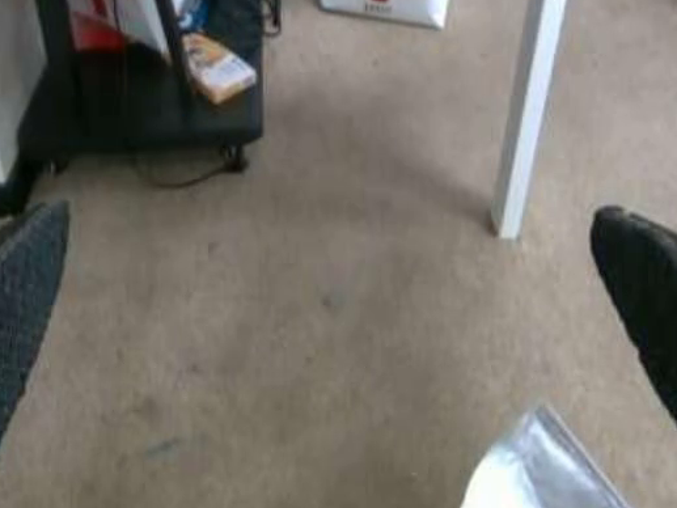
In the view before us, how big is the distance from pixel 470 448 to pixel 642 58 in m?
0.914

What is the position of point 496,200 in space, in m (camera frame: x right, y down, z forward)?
(0.241, -0.063, 1.008)

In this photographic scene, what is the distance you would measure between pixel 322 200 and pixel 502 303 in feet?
1.008

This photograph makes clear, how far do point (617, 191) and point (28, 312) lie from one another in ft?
3.676

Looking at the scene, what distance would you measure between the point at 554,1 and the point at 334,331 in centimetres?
42.6

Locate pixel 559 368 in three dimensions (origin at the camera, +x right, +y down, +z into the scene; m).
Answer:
(0.282, 0.109, 0.861)

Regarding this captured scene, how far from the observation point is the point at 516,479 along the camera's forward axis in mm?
424

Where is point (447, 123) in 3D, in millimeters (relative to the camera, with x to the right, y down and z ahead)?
(200, -184, 1206)

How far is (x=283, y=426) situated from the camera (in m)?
0.784

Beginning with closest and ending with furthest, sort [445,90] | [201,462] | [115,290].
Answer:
[201,462] → [115,290] → [445,90]

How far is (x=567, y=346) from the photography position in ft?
2.899

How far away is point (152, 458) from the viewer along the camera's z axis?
2.441 ft

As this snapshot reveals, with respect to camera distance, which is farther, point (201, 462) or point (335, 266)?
point (335, 266)

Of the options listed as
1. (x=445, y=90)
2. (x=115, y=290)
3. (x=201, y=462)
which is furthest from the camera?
(x=445, y=90)

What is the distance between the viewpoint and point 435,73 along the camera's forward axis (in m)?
1.322

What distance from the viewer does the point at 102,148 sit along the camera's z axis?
102.6cm

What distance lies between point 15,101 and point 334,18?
2.400 ft

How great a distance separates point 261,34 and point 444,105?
1.231 feet

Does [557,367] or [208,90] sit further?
[208,90]

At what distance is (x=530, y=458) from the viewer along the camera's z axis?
427 millimetres

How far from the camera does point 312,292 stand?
0.923 meters

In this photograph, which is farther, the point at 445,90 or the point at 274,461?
the point at 445,90

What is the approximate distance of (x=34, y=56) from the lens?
1.097m
